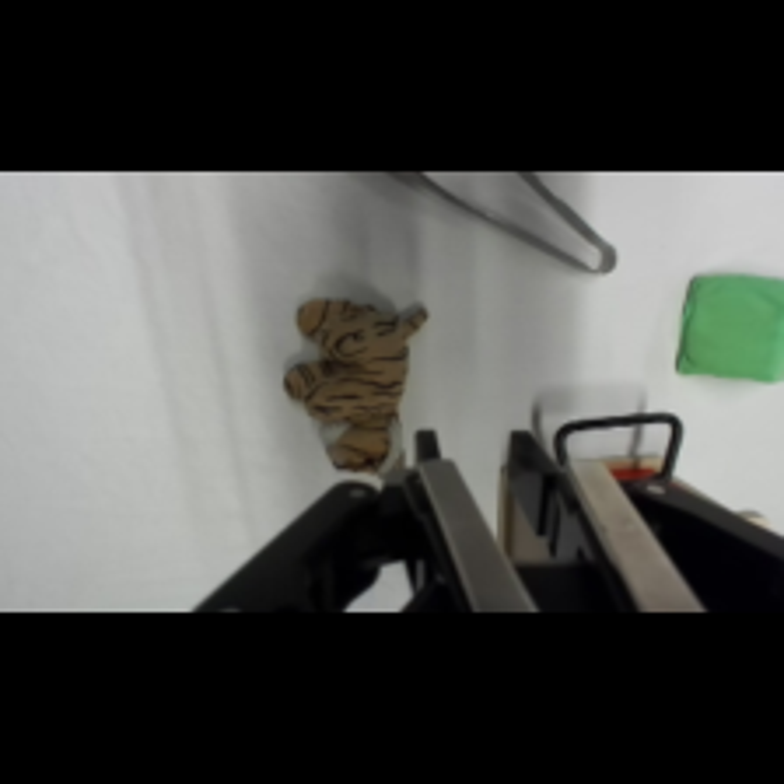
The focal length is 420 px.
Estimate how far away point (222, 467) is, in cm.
35.7
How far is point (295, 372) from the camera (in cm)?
31.8
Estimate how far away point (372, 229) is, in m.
0.316
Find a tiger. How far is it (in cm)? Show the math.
Location: (362, 376)
Opposite edges: (332, 456), (364, 305)
Size in the image = sqrt((364 - 332)^2 + (456 - 305)^2) = 154 px
Real size: about 11.3 cm
Distance from the camera = focal length * real size / size in the image = 420 * 11.3 / 154 = 30.8 cm
